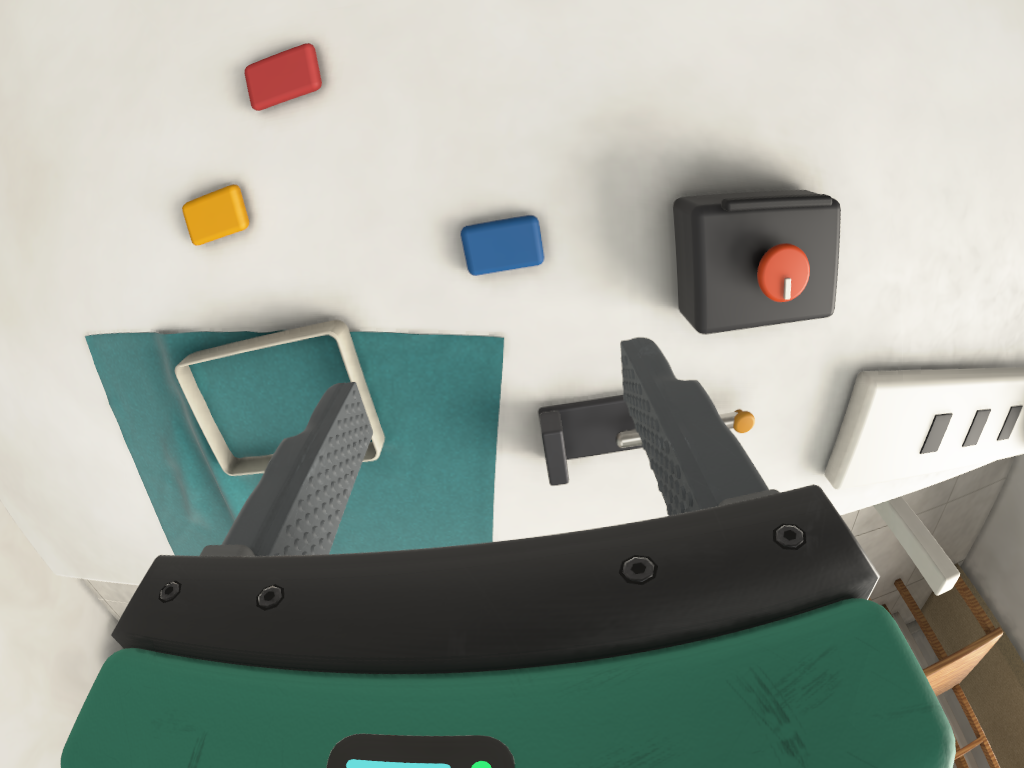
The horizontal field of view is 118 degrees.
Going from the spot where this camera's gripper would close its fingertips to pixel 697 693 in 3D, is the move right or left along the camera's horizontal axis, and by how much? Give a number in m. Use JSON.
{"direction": "right", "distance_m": 0.025}

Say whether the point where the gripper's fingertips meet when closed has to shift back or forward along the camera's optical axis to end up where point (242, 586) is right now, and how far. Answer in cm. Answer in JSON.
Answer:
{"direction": "back", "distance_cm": 9.0}

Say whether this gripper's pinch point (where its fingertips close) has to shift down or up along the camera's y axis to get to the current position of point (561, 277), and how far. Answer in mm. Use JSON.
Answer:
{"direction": "up", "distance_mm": 86}

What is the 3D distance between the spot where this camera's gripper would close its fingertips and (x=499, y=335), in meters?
0.26

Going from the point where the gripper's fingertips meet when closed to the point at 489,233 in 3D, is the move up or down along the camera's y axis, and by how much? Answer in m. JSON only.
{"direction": "up", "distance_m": 0.113}

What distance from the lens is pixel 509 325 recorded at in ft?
1.34

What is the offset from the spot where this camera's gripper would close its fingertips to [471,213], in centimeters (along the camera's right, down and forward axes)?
(-2.4, -13.1, 21.1)

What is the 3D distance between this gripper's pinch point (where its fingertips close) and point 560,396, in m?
0.29

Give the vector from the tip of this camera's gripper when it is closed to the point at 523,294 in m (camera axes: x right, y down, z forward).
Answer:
(0.016, -0.073, 0.243)

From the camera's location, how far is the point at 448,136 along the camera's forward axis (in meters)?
0.33

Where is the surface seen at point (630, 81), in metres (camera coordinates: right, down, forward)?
(0.088, -0.223, 0.314)

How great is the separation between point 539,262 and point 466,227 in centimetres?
6.1

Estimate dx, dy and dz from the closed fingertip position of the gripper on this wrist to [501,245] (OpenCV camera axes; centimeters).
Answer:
(-0.1, -10.5, 21.0)

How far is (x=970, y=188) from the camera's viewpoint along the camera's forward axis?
0.33 metres

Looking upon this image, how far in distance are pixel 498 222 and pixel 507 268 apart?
36 millimetres

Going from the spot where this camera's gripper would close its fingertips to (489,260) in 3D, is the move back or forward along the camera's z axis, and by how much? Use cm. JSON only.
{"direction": "forward", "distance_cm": 21.5}

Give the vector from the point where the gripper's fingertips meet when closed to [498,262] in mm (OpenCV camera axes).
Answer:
(-3, -93, 216)

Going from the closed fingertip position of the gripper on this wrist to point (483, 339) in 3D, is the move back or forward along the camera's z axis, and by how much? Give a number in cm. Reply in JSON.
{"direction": "forward", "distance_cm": 26.0}

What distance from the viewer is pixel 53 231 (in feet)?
1.12

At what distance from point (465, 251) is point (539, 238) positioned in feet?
0.19
